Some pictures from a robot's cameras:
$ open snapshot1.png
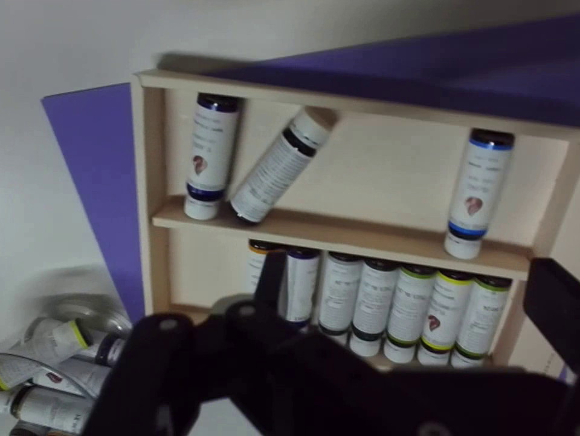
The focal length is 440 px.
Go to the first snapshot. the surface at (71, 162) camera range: 31.1 cm.
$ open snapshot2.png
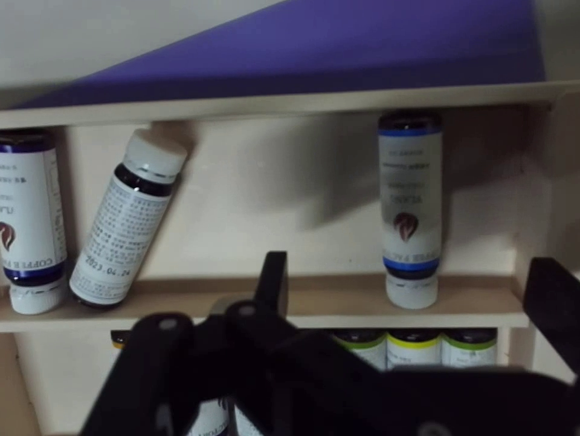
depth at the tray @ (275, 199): 19.5 cm.
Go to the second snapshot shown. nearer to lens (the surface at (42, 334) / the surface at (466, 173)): The surface at (466, 173).
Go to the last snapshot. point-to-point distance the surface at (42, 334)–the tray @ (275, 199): 13.9 cm.
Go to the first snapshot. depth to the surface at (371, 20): 24.2 cm.
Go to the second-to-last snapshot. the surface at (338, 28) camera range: 24.7 cm.
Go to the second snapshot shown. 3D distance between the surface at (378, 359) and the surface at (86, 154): 15.4 cm.
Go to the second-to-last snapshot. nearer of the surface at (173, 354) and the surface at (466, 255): The surface at (173, 354).
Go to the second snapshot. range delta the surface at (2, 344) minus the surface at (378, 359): 3.7 cm.
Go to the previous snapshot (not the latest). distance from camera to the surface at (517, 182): 26.0 cm.
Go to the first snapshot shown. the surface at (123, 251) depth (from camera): 33.6 cm.
